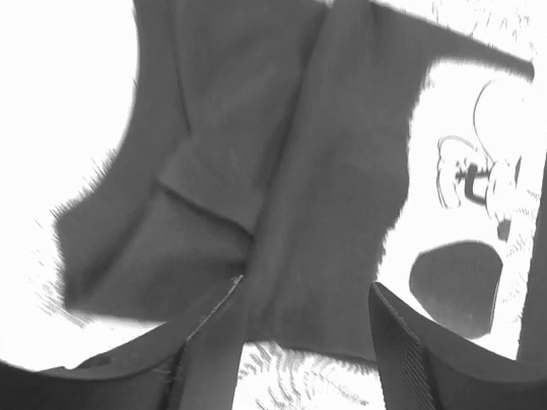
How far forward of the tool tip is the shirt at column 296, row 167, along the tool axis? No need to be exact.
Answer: Looks like 8 centimeters.
